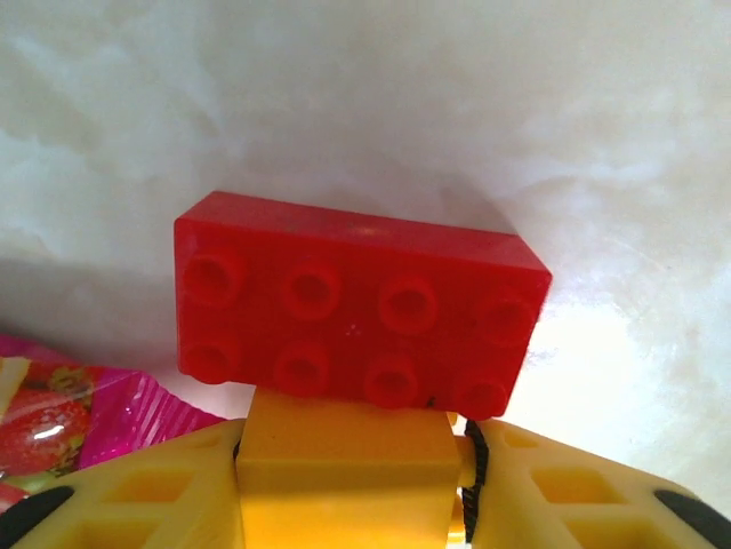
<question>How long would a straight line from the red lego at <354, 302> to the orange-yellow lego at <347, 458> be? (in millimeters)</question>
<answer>roughly 26 mm</answer>
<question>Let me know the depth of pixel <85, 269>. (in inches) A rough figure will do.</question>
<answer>roughly 4 in</answer>
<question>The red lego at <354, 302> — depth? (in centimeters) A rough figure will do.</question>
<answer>roughly 8 cm</answer>
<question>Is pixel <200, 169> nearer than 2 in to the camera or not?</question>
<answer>nope</answer>
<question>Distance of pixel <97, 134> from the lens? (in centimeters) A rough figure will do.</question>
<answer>roughly 9 cm</answer>
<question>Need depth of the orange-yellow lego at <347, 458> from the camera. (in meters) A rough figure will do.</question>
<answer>roughly 0.08 m</answer>
